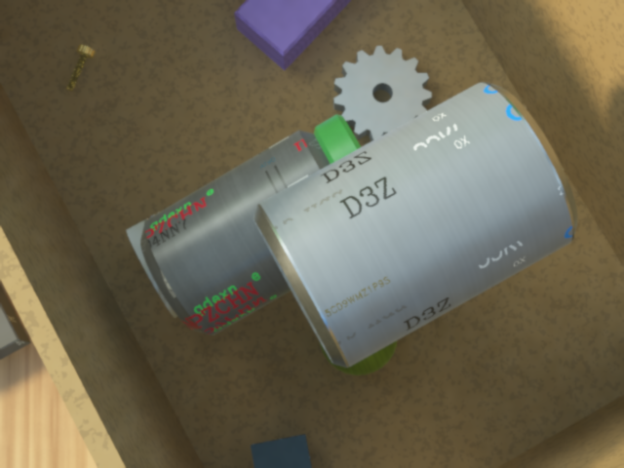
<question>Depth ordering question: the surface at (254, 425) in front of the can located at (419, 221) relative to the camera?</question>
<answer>no</answer>
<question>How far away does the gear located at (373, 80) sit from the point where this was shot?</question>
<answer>59 centimeters</answer>
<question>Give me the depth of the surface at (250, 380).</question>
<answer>58 centimeters</answer>
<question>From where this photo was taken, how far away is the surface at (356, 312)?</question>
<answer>41 centimeters</answer>
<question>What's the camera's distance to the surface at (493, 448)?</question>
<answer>57 centimeters</answer>
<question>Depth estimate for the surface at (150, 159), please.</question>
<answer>60 centimeters</answer>
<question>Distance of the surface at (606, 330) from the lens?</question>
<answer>58 centimeters</answer>
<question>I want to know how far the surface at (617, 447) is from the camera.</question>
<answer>44 centimeters</answer>
